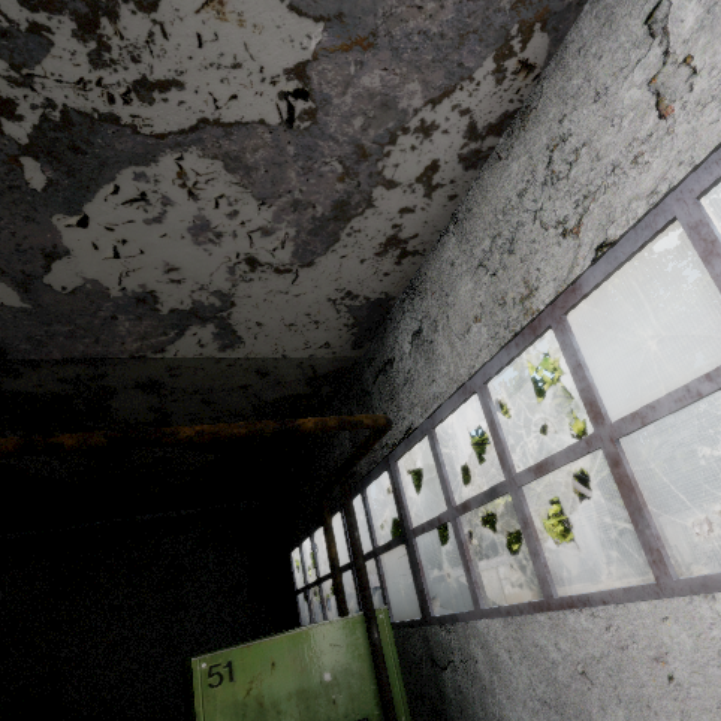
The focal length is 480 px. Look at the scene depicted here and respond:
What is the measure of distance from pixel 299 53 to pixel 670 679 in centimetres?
531

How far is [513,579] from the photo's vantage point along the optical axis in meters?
16.5

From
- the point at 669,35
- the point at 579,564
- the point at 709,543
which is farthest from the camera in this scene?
the point at 709,543

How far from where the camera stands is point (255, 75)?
396 centimetres

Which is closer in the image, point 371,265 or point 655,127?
point 655,127

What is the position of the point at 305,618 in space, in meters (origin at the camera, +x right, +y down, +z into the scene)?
(-1.98, 9.62, 17.26)

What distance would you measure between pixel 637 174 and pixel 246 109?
3079 millimetres

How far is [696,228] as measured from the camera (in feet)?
9.90

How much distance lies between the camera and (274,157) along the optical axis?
4605mm

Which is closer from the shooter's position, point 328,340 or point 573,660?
point 573,660

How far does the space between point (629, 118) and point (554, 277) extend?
1.24 meters

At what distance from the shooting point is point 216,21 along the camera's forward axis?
361 cm

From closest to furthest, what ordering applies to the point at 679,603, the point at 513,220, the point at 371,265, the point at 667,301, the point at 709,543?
1. the point at 679,603
2. the point at 513,220
3. the point at 371,265
4. the point at 667,301
5. the point at 709,543

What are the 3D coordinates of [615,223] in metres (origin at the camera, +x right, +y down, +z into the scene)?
(1.94, -1.03, 3.55)

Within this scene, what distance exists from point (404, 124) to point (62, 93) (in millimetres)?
2639

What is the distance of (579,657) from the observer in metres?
3.76

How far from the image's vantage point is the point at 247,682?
4466mm

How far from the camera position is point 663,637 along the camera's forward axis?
3.07 m

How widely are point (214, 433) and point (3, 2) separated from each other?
293cm

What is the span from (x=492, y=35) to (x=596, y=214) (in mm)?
1650

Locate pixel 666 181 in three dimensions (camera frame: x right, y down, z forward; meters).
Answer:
(2.09, -1.21, 3.18)

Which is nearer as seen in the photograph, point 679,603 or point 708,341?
point 679,603

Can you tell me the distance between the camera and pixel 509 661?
4.62 metres
